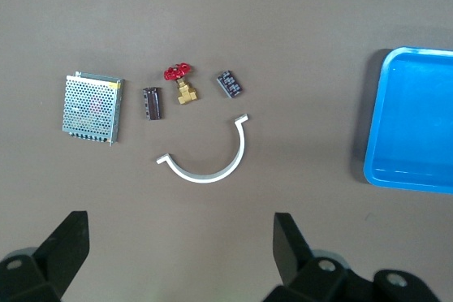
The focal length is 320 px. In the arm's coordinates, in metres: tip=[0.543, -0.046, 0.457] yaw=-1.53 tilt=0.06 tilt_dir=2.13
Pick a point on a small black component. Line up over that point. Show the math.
Small black component: pixel (229, 84)
Where the gripper would land: (207, 114)
Gap right in the image ≈ 0.042 m
Gap up in the image ≈ 0.058 m
Image right, in the arm's axes = (cos(yaw), sin(yaw)) = (cos(-1.53), sin(-1.53)) = (0.041, -0.999)
Image up, in the arm's axes = (-sin(yaw), cos(yaw)) = (0.999, 0.041)
Move = gap right * image right + gap up * image up = 0.042 * (0.041, -0.999) + 0.058 * (0.999, 0.041) = (0.060, -0.040) m
Goal = tip + move = (0.543, -0.046) + (0.060, -0.040) = (0.603, -0.086) m
Length of the move = sqrt(0.060^2 + (-0.040)^2) = 0.072 m
Lined up already (within 0.02 m)? 0.072 >= 0.02, so no
